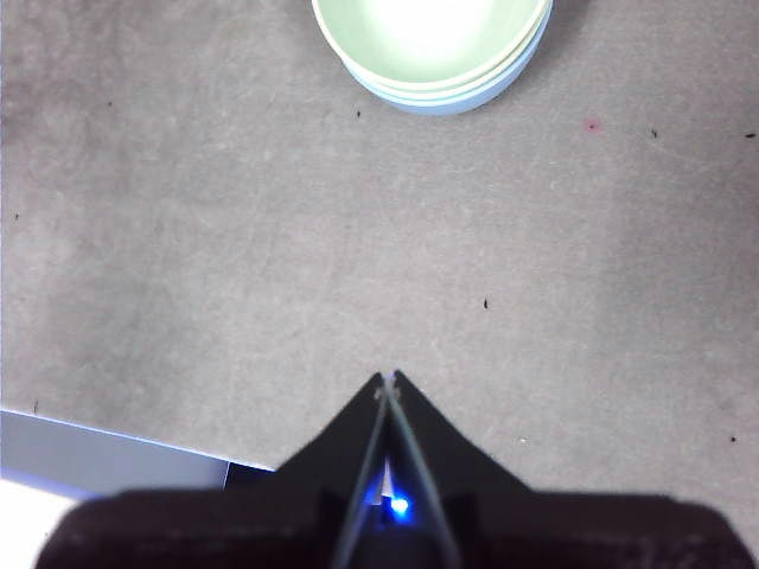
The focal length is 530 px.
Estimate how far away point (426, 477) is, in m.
0.08
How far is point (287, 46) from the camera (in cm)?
40.9
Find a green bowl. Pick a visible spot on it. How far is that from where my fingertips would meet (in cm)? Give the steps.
Where the fingertips would meet: pixel (388, 385), depth ~ 13.4 cm
Green bowl: pixel (404, 44), depth ~ 38.5 cm
Forward = object depth - fingertip depth = 38.5 - 13.4 = 25.1 cm
Right of the fingertips ~ 1.2 cm
Down from the fingertips ~ -19.7 cm
Distance = sqrt(forward**2 + right**2 + down**2) = sqrt(25.1**2 + 1.2**2 + (-19.7)**2) = 31.9 cm
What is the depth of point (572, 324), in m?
0.33
